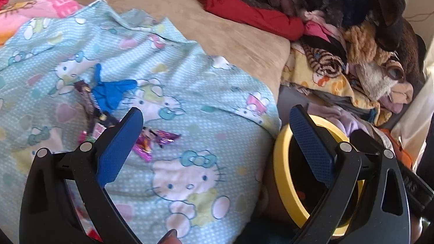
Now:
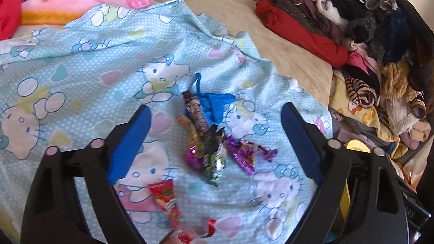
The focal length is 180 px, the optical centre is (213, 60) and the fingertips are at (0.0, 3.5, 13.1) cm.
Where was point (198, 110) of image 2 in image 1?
[87, 97]
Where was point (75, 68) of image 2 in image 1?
[10, 77]
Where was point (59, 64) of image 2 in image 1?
out of view
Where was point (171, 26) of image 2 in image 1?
[86, 26]
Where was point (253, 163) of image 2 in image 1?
[148, 150]
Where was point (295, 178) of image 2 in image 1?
[212, 167]
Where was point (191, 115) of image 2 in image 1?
[83, 103]
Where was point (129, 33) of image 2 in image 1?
[50, 39]
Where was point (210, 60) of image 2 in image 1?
[121, 51]
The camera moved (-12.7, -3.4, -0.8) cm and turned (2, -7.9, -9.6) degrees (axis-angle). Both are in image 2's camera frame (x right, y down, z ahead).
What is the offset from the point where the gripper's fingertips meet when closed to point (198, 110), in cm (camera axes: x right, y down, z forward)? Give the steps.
Same point in image 1: (87, 97)
Lens distortion: too large to triangulate
Depth by eye ≈ 22.2 cm
Right of the camera ≈ -2.0 cm
Down from the camera ≈ 6.3 cm
From the fingertips = (right, down, depth) - fingertips = (-2.0, 6.3, 22.2) - (0.0, 3.5, 13.1) = (-2.0, 2.8, 9.1) cm
Would the fingertips close on that exact spot? no
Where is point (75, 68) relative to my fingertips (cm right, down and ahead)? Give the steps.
Same point in image 1: (10, 77)
Lens distortion: too large to triangulate
Depth by eye ≈ 20.9 cm
Right of the camera ≈ -20.4 cm
Down from the camera ≈ 1.2 cm
From the fingertips = (right, down, depth) - fingertips = (-20.4, 1.2, 20.9) - (0.0, 3.5, 13.1) = (-20.4, -2.3, 7.8) cm
Would the fingertips close on that exact spot? no
